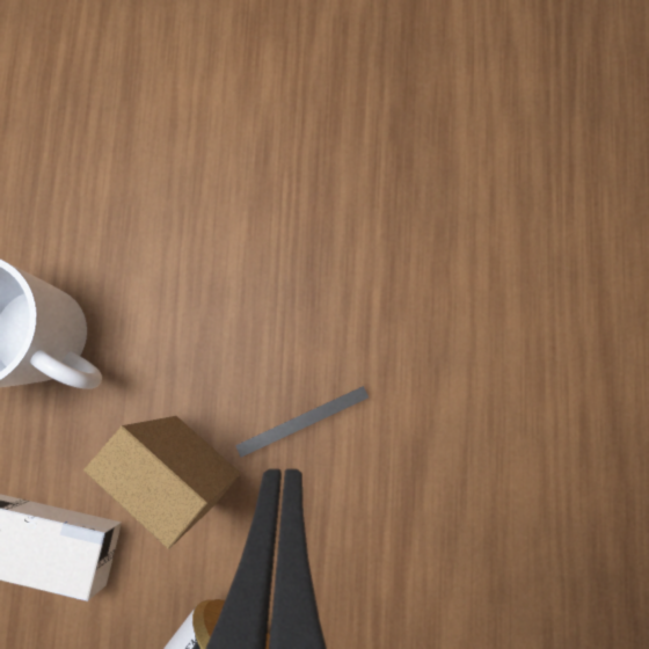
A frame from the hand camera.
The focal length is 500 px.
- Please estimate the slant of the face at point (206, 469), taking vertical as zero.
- Approx. 0°.
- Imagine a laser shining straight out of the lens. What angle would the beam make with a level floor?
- Approx. 83°.
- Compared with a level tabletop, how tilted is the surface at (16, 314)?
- Approx. 0°.
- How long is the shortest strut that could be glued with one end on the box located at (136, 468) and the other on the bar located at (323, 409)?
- Approx. 8 mm.
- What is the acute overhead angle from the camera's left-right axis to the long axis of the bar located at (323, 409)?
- Approx. 25°.
